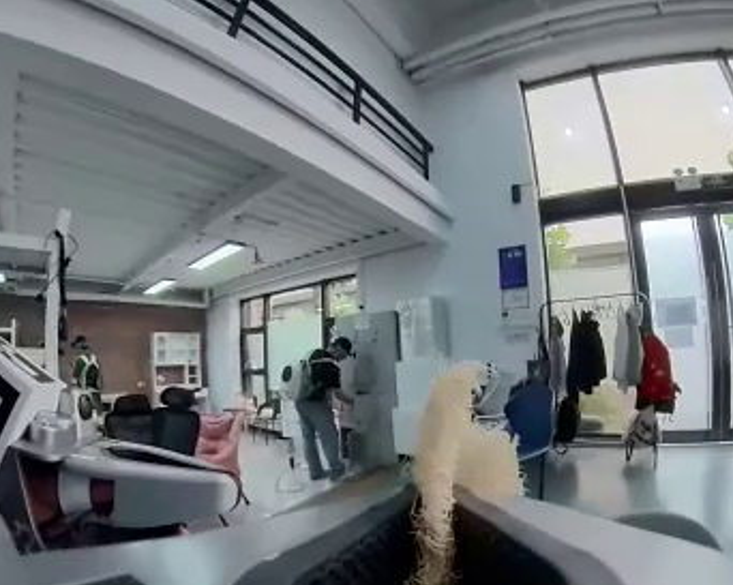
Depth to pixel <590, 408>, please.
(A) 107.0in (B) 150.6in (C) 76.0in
A
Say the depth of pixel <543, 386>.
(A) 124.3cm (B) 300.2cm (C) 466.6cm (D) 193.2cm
D
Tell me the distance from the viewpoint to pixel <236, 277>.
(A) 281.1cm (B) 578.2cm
B
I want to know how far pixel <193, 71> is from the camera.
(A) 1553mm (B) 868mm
A
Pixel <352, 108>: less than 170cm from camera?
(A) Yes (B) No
B
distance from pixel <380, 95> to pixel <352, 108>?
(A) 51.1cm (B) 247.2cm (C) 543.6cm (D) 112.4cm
A
